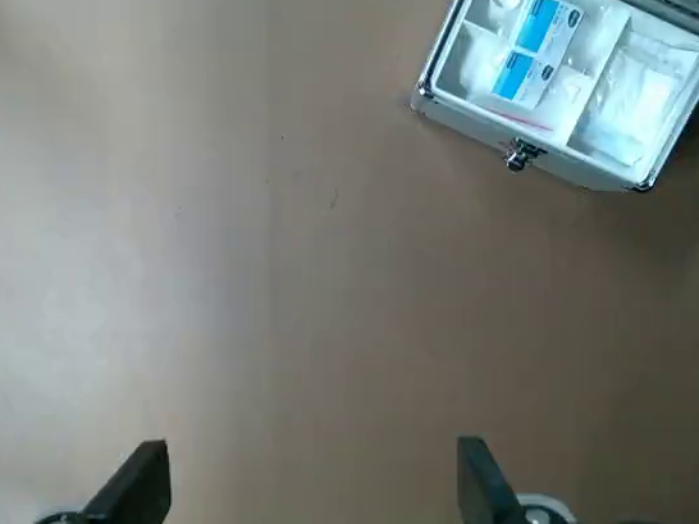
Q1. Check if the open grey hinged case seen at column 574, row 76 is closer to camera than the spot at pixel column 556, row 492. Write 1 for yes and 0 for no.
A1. 1

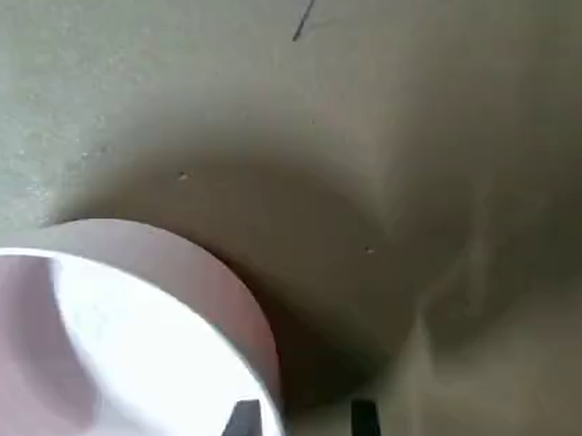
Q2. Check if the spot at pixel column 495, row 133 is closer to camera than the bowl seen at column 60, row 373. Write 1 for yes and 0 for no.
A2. 1

